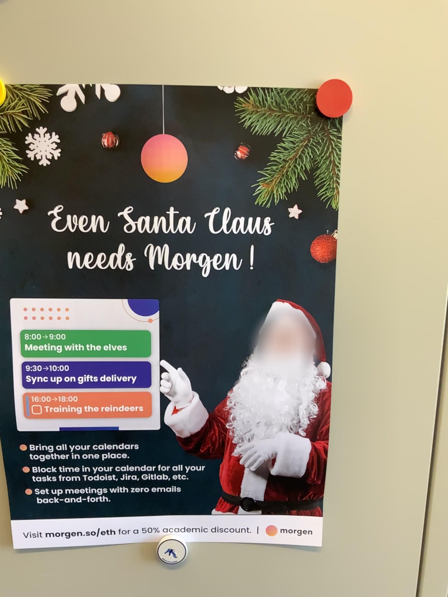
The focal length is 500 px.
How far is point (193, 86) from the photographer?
41 cm

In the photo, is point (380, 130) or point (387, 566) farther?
point (387, 566)

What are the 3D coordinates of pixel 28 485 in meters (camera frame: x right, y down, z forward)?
(-0.18, 0.18, 0.47)

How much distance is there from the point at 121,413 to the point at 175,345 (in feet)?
0.26

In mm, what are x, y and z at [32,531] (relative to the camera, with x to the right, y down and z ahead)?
(-183, 230, 480)

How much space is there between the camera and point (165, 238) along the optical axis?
0.42 metres

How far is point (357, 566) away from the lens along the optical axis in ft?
1.64

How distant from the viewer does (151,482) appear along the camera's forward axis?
1.55 feet

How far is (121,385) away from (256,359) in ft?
0.40

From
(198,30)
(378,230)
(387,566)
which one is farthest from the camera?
(387,566)

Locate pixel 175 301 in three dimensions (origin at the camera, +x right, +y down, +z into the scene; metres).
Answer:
(-0.04, 0.01, 0.43)

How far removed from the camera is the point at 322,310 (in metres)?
0.45

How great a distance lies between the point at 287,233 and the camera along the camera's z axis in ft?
1.42

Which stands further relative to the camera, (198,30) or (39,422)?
(39,422)

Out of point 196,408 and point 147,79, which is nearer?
point 147,79

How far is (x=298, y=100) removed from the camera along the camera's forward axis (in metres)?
0.41

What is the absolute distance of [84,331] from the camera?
0.44 metres

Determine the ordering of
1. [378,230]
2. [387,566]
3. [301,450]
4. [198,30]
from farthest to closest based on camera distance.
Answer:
[387,566] → [301,450] → [378,230] → [198,30]

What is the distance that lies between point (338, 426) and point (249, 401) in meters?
0.09

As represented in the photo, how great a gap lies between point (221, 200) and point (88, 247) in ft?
0.39

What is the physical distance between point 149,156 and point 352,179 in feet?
0.57

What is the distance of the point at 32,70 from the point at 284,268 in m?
0.26

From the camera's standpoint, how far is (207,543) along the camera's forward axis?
1.61ft
